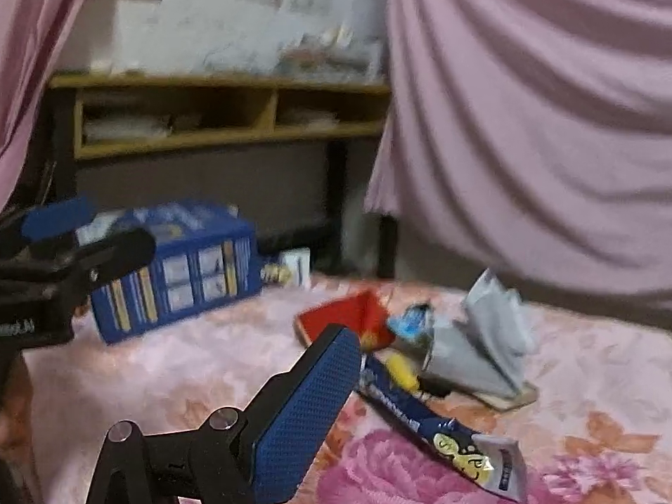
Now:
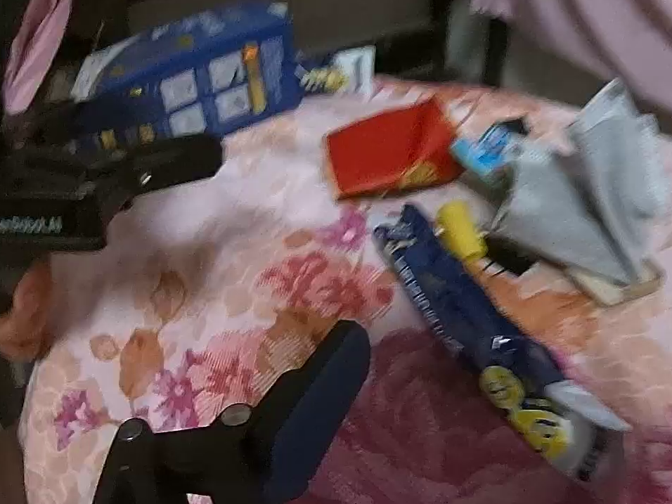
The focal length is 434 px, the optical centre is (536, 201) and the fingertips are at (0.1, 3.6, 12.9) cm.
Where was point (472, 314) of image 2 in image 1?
[421, 410]
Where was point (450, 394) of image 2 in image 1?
[415, 460]
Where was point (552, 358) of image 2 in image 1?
[474, 431]
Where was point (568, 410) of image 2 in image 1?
[488, 447]
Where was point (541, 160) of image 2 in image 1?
[447, 325]
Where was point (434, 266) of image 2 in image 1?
[392, 390]
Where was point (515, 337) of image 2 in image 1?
[449, 420]
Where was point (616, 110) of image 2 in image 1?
[490, 288]
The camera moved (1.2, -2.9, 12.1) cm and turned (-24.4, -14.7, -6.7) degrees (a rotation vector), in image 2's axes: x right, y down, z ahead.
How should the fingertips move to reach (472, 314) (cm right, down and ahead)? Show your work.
In image 1: (421, 410)
Lens distortion: too large to triangulate
Estimated depth ≈ 15.0 cm
Right of the camera = (x - centre x) × depth / focal length = (472 - 536) × 15.0 / 434 = -2.2 cm
Down from the camera = (y - centre y) × depth / focal length = (314 - 201) × 15.0 / 434 = 3.9 cm
From the fingertips = (right, down, depth) - fingertips = (-2.2, 3.9, 15.0) - (0.1, 3.6, 12.9) = (-2.3, 0.3, 2.1) cm
Would the fingertips close on that exact spot? no
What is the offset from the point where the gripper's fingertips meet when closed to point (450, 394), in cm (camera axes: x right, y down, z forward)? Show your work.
In image 1: (415, 460)
Lens distortion: too large to triangulate
Estimated depth ≈ 14.3 cm
Right of the camera ≈ -3.1 cm
Down from the camera ≈ 7.0 cm
From the fingertips = (right, down, depth) - fingertips = (-3.1, 7.0, 14.3) - (0.1, 3.6, 12.9) = (-3.2, 3.4, 1.4) cm
Would the fingertips close on that exact spot? no
